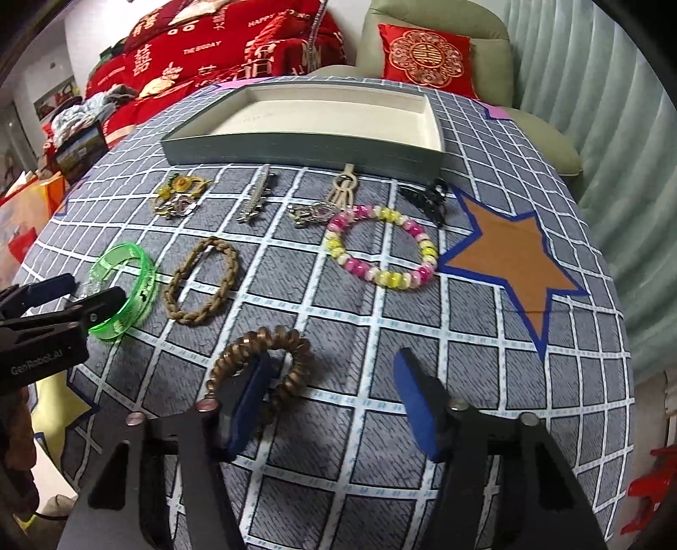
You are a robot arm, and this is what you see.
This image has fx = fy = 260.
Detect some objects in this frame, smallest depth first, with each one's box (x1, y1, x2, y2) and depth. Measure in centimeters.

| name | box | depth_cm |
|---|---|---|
| brown coil hair tie | [206, 325, 313, 424] | 11.6 |
| colorful beaded bracelet | [325, 205, 438, 290] | 14.5 |
| black hair claw clip | [399, 178, 449, 227] | 17.1 |
| silver hair clip | [287, 201, 341, 228] | 17.7 |
| silver hair clip | [236, 164, 274, 223] | 18.0 |
| gray rectangular tray | [161, 81, 444, 184] | 18.3 |
| beige cord keychain | [325, 164, 358, 210] | 19.7 |

